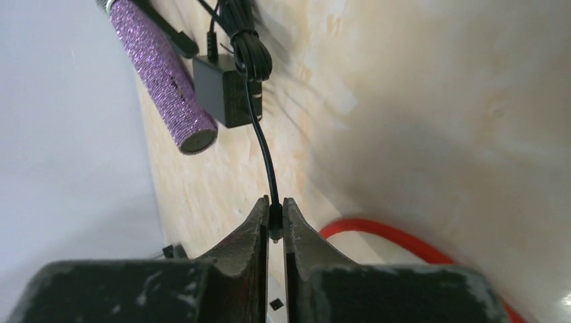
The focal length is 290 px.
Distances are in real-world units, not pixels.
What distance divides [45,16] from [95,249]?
646 mm

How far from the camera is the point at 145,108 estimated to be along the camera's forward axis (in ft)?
1.83

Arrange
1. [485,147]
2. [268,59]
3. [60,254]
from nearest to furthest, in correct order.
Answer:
[485,147] → [268,59] → [60,254]

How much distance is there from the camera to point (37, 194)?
60.6cm

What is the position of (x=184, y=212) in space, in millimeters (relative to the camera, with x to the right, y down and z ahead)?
(-181, 87, 517)

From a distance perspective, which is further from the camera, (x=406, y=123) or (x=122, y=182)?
(x=122, y=182)

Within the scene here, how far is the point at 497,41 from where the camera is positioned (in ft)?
0.25

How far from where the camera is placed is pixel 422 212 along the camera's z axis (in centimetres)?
10.9

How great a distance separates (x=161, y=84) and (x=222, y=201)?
131 mm

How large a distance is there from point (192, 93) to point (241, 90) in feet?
0.36

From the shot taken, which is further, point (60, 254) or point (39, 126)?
point (60, 254)

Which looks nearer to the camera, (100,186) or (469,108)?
(469,108)

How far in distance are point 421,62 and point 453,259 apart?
69 mm

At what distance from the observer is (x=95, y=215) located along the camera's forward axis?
74.1 centimetres

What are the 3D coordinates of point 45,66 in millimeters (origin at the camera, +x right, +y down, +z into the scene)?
(-383, -155, 458)

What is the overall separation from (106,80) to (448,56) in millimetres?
587

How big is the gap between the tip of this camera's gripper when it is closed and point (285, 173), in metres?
0.04

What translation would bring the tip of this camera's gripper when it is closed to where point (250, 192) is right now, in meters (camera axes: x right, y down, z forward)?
(-0.026, 0.003, 0.093)

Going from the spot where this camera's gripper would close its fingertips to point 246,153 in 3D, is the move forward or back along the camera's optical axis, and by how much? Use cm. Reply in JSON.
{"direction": "forward", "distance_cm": 7.7}

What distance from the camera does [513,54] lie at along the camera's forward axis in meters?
0.07

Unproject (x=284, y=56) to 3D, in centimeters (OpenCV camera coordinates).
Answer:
(-0.1, -5.6, 15.2)

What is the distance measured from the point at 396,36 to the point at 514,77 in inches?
1.51

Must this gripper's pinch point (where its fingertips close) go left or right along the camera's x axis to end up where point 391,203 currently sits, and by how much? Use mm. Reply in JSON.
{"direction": "right", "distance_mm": 48}

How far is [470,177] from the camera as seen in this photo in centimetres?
9.0

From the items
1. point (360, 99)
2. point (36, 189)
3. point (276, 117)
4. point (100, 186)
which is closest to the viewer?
point (360, 99)

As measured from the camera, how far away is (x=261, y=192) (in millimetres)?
224

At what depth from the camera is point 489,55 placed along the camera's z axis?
0.08 m
